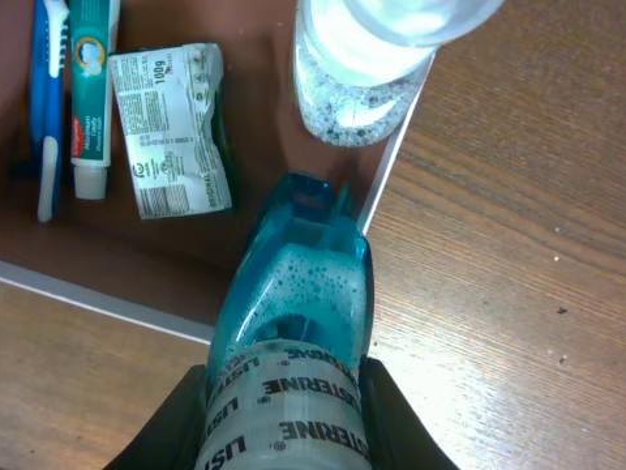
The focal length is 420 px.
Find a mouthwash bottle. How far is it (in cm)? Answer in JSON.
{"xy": [288, 346], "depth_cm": 8.8}
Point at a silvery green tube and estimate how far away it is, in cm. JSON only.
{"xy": [91, 31], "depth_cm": 22.0}
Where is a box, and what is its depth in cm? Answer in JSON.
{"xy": [144, 272], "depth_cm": 22.9}
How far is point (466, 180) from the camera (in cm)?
25.0
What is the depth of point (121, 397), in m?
0.299
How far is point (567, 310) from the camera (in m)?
0.269
